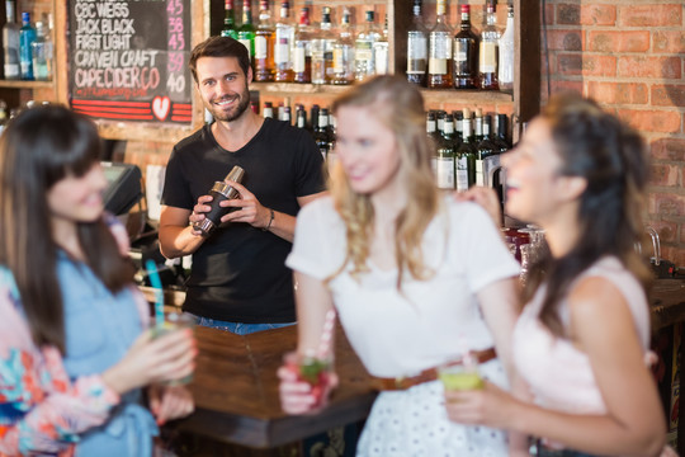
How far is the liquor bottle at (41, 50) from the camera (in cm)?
504.7
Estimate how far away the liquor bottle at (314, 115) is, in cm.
397.9
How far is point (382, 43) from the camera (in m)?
3.74
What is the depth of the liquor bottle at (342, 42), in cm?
387.5
